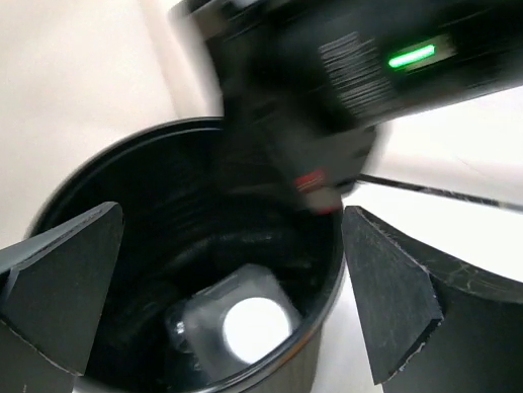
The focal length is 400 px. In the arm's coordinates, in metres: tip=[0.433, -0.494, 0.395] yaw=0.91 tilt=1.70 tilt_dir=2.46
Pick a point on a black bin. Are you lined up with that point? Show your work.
Black bin: pixel (189, 235)
Going straight down, the gripper lands at: (273, 383)
Gap right in the picture ~ -0.093 m
Gap up in the picture ~ 0.182 m
Picture right, in the arm's axes = (cos(yaw), sin(yaw)) = (cos(0.91), sin(0.91)) = (0.614, 0.790)
Picture up, in the arm's axes = (-sin(yaw), cos(yaw)) = (-0.790, 0.614)
Move = gap right * picture right + gap up * picture up = -0.093 * (0.614, 0.790) + 0.182 * (-0.790, 0.614) = (-0.201, 0.038) m
Goal = tip + move = (0.433, -0.494) + (-0.201, 0.038) = (0.232, -0.456) m
Distance to move = sqrt((-0.201)**2 + 0.038**2) = 0.205 m
Lined up (within 0.02 m)? 0.205 >= 0.02, so no
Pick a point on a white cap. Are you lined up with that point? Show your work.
White cap: pixel (257, 326)
Going straight down, the gripper lands at: (273, 383)
Gap right in the picture ~ -0.025 m
Gap up in the picture ~ 0.104 m
Picture right, in the arm's axes = (cos(yaw), sin(yaw)) = (cos(0.91), sin(0.91)) = (0.614, 0.790)
Picture up, in the arm's axes = (-sin(yaw), cos(yaw)) = (-0.790, 0.614)
Move = gap right * picture right + gap up * picture up = -0.025 * (0.614, 0.790) + 0.104 * (-0.790, 0.614) = (-0.098, 0.044) m
Goal = tip + move = (0.433, -0.494) + (-0.098, 0.044) = (0.335, -0.450) m
Distance to move = sqrt((-0.098)**2 + 0.044**2) = 0.107 m
Lined up (within 0.02 m)? 0.107 >= 0.02, so no
